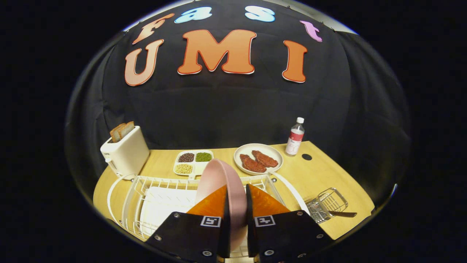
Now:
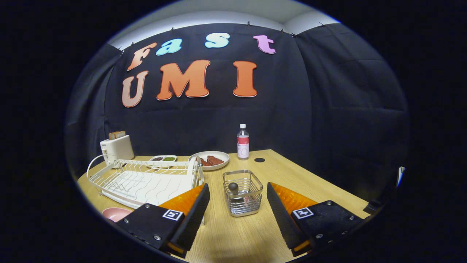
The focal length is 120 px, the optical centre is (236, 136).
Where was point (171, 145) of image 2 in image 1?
[197, 133]
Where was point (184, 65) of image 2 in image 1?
[219, 33]
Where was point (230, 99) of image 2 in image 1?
[278, 81]
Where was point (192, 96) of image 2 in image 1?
[231, 72]
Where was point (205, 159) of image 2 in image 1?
[251, 156]
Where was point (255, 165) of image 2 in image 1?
[305, 164]
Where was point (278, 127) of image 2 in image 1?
[317, 119]
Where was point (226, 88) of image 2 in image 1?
[274, 68]
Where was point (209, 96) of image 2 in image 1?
[254, 75]
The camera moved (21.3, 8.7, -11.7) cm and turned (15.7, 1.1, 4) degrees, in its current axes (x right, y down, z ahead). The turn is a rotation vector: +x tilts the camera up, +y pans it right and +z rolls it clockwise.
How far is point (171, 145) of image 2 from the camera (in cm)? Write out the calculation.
Same point in image 1: (197, 133)
Lens distortion: too large to triangulate
Estimated depth ≈ 67.1 cm
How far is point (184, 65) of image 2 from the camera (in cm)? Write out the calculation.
Same point in image 1: (219, 33)
Lens distortion: too large to triangulate
Estimated depth ≈ 59.0 cm
